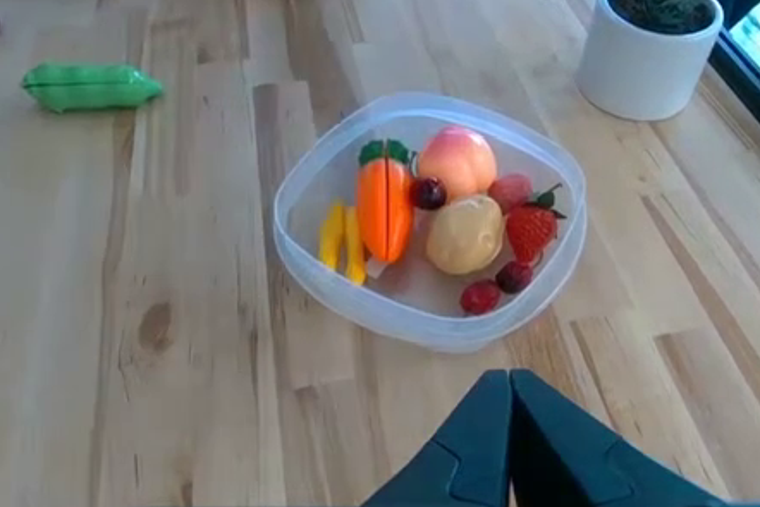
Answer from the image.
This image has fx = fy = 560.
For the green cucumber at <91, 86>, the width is 3.4 centimetres.
